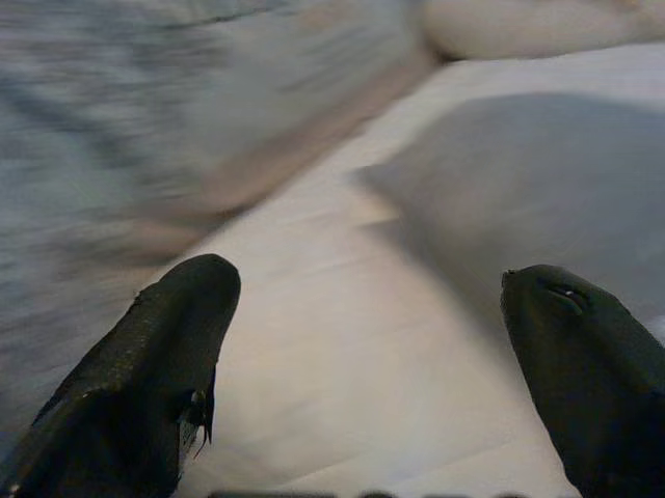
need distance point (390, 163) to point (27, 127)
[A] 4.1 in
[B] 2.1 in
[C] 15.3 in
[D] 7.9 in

[C] 15.3 in

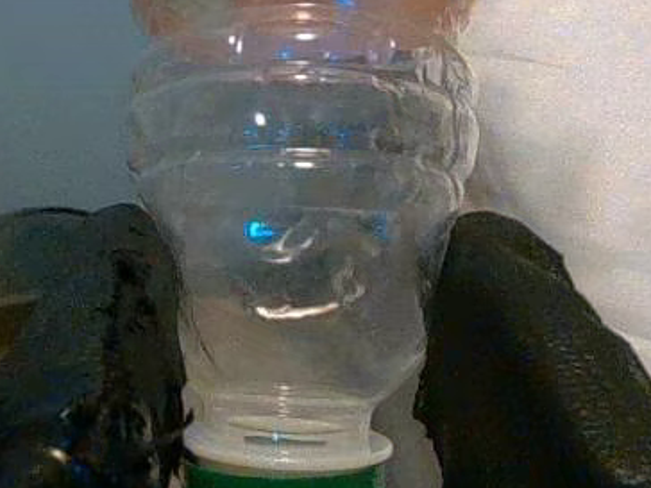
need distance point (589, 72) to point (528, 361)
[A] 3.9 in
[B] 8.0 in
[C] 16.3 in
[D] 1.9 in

[C] 16.3 in

